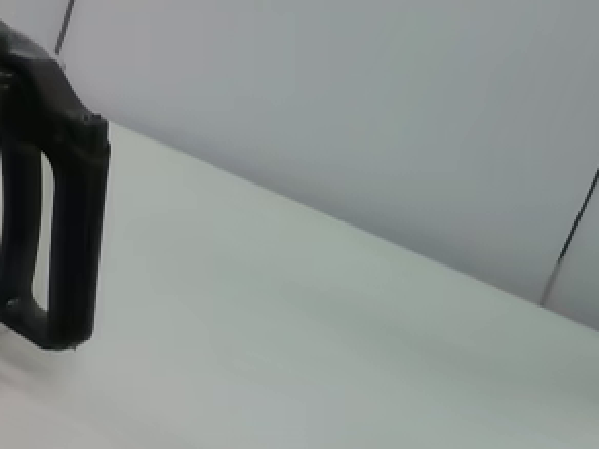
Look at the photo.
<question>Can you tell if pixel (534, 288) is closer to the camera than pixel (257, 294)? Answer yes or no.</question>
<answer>No</answer>
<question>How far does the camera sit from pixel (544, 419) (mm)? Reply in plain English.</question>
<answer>Close to 638 mm.</answer>
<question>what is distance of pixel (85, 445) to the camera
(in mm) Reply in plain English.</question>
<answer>454 mm.</answer>
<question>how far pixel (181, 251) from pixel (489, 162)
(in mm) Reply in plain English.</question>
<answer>Approximately 256 mm.</answer>
